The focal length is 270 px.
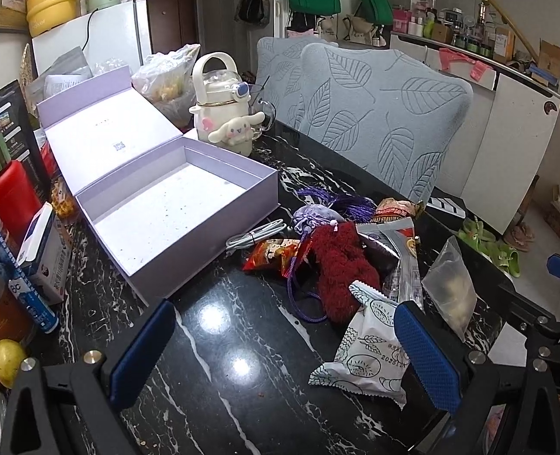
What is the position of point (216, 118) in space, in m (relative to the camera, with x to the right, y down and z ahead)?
(-0.099, -0.169, 0.378)

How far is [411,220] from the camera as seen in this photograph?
0.877 feet

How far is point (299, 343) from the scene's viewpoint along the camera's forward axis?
22.9 centimetres

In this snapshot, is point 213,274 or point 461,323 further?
point 213,274

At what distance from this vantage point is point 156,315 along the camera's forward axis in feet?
0.303

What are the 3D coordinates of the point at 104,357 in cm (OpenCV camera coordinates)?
(-5.6, 4.2, 6.3)

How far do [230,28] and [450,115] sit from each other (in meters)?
3.054

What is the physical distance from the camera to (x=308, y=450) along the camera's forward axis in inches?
6.07

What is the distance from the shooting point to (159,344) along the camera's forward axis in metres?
0.090

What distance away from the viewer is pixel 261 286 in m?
0.276

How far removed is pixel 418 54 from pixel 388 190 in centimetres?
145.8

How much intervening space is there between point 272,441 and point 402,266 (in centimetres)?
18.9

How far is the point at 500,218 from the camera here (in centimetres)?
121.1

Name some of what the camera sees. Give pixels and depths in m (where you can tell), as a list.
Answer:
- lilac pouch (315, 216): 0.290 m
- red canister (11, 195)
- clear bag (453, 290)
- medicine box (44, 260)
- purple tassel (352, 204): 0.364 m
- open lilac box (179, 208): 0.368 m

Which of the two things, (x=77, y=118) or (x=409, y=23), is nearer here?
(x=77, y=118)

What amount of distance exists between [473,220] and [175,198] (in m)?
1.688

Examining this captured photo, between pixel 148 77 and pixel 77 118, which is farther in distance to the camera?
pixel 148 77

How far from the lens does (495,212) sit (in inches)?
48.44
